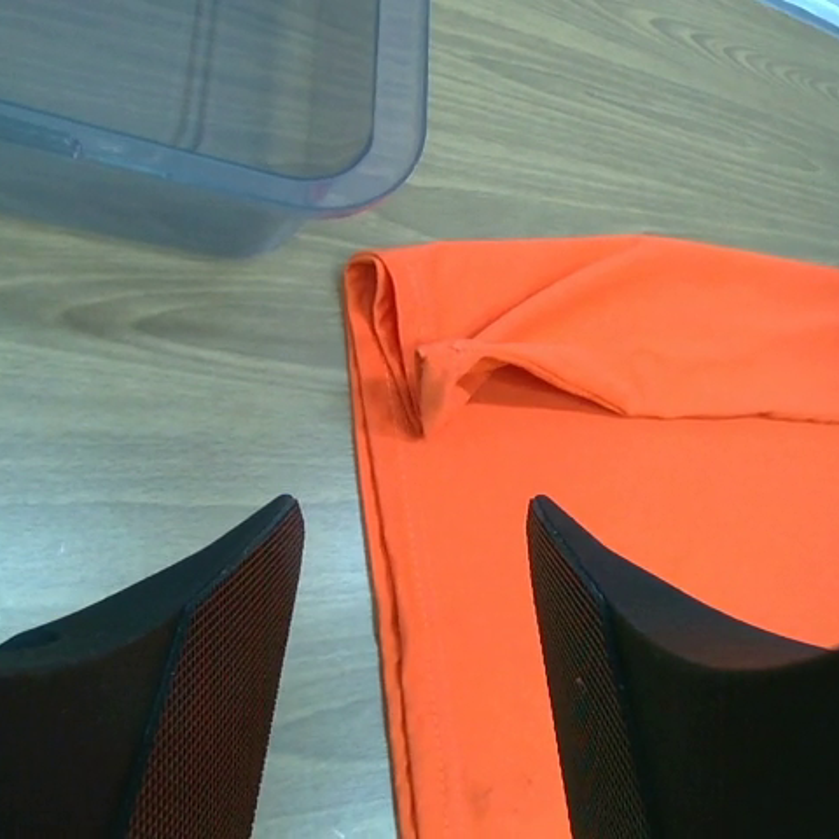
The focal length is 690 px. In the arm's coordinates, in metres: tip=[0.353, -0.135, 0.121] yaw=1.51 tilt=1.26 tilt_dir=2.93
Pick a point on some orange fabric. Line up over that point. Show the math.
Orange fabric: pixel (768, 427)
Going straight down, the gripper lands at: (291, 567)
Offset right in the image ~ 0.260 m
Offset up in the image ~ 0.091 m
Image right, in the arm's axes = (cos(yaw), sin(yaw)) = (cos(1.51), sin(1.51)) = (0.061, 0.998)
Image up, in the arm's axes = (-sin(yaw), cos(yaw)) = (-0.998, 0.061)
Move = offset right * image right + offset up * image up = 0.260 * (0.061, 0.998) + 0.091 * (-0.998, 0.061) = (-0.075, 0.265) m
New position = tip + move = (0.353, -0.135) + (-0.075, 0.265) = (0.278, 0.130) m
Distance to move = sqrt((-0.075)**2 + 0.265**2) = 0.275 m
Already lined up (within 0.02 m)? 0.275 >= 0.02, so no
